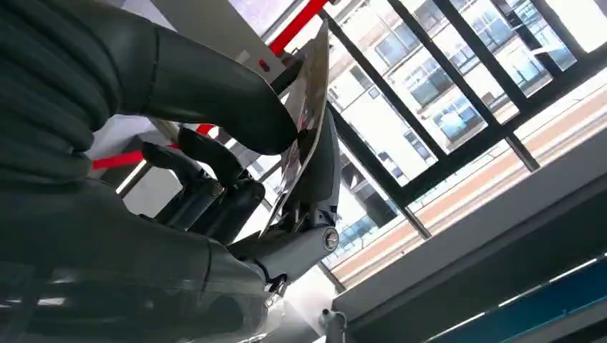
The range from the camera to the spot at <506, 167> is 122 in.
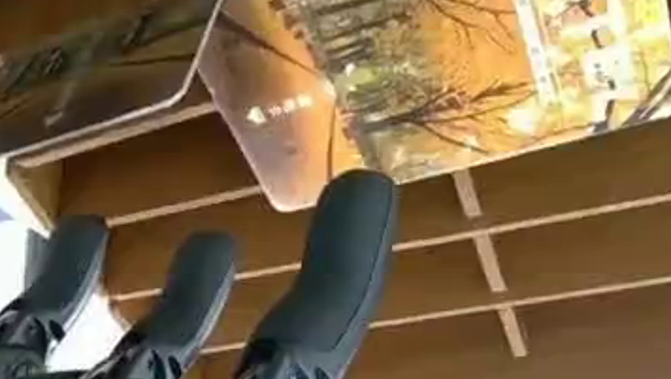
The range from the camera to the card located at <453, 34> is 6 in.
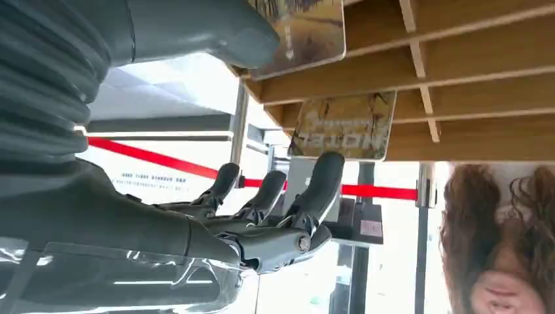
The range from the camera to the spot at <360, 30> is 5 in.
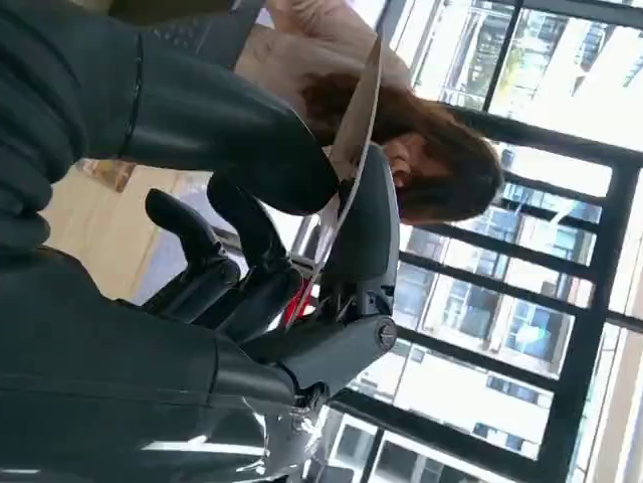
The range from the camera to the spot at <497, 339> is 123 in.
